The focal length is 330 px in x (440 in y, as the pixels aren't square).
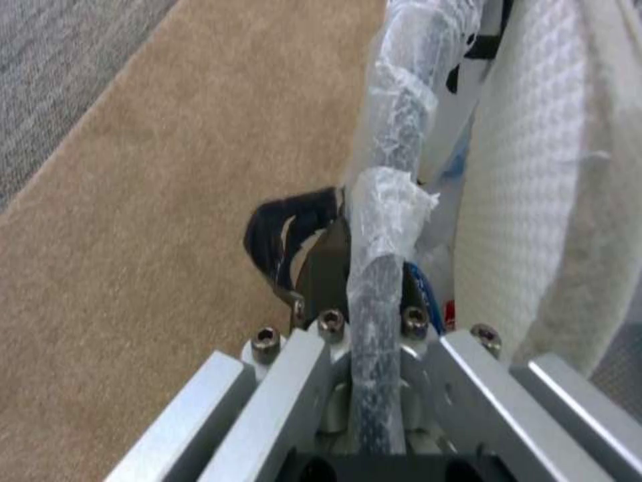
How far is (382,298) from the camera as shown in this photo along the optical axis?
0.095 m

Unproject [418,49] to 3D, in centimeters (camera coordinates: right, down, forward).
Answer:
(3.3, -4.8, 10.7)

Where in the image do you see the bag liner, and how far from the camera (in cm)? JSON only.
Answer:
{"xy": [395, 140], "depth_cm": 10.5}

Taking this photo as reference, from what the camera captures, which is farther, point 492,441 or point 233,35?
point 233,35

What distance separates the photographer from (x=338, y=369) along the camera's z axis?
0.316 ft

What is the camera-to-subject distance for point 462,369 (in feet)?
0.263

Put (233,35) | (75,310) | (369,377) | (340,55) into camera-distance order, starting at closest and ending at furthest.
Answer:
1. (369,377)
2. (75,310)
3. (233,35)
4. (340,55)

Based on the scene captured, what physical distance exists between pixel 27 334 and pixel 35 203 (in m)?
0.138

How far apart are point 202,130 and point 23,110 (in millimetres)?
251

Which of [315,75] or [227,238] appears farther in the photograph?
[315,75]

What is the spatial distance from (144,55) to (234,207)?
275 millimetres

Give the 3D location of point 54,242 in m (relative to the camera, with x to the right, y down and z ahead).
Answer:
(-0.354, -0.001, 0.432)

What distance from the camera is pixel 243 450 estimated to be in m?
0.063

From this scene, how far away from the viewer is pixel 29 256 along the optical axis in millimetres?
418

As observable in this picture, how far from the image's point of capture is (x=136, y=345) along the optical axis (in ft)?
1.389

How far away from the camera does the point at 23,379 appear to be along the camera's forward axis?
1.233 feet

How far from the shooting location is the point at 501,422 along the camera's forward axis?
0.226ft

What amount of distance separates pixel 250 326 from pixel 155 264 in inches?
5.89
